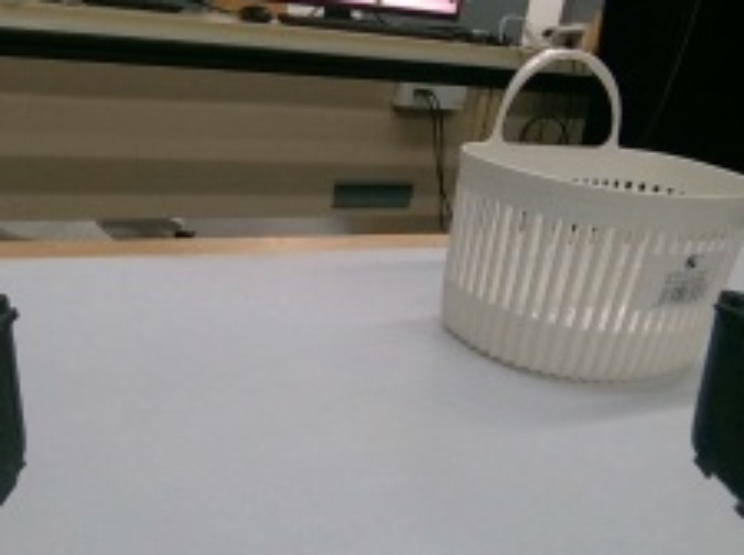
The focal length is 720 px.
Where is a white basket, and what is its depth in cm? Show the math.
Location: (596, 236)
Edge pixels: (460, 176), (724, 273)
Apparent size = sqrt((724 - 460)^2 + (273 - 176)^2) = 281 px
Actual size ≈ 13.8 cm
Depth = focal length * actual size / apparent size = 720 * 13.8 / 281 = 35.4 cm
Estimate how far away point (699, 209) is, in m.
0.329
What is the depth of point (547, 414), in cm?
33.1
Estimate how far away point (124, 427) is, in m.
0.287
